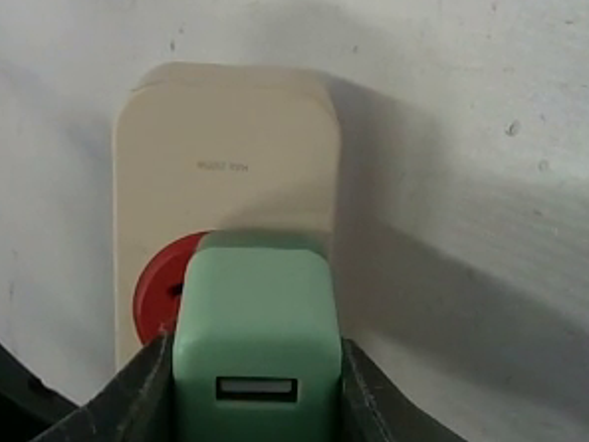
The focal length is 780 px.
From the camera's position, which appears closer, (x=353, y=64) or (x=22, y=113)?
(x=353, y=64)

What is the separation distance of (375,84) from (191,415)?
10.0 centimetres

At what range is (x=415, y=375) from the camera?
0.180m

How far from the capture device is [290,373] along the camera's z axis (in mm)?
119

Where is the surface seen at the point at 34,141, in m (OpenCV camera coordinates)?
(-0.108, -0.033, 0.321)

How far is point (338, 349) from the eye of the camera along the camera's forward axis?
120 millimetres

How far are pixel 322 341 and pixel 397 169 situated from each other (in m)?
0.067

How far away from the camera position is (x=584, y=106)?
0.464 ft

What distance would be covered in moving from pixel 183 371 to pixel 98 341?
19.6 centimetres

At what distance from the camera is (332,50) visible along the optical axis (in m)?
0.186

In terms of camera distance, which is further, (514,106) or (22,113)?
(22,113)

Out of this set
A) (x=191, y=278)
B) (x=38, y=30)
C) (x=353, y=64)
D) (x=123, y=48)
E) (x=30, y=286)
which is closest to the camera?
(x=191, y=278)

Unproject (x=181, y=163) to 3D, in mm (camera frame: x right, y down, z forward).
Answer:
(-22, -11, 153)

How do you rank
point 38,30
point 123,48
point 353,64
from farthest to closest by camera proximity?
point 38,30, point 123,48, point 353,64

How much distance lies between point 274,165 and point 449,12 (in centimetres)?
4.7

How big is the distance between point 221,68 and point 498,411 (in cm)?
9.2

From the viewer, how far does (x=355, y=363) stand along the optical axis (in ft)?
0.412

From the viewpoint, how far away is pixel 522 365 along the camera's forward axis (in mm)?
158

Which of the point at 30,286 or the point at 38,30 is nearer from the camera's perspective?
the point at 38,30

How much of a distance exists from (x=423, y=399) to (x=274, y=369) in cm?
7.1

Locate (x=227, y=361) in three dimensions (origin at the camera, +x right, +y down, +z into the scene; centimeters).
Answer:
(-1.0, 2.2, 11.8)

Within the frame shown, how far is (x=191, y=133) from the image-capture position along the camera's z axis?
0.496ft

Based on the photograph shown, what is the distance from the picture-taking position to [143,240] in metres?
0.160
